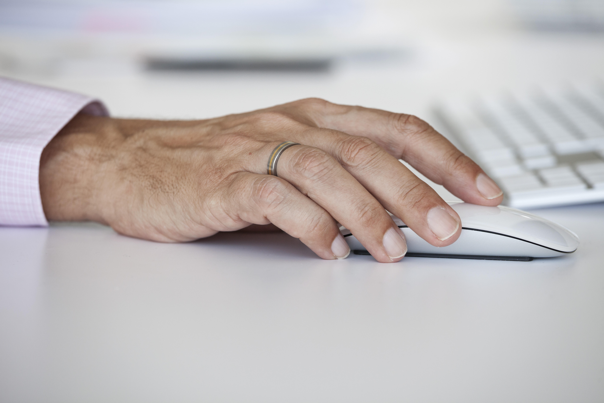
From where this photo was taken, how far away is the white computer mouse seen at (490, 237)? about 33.9 centimeters
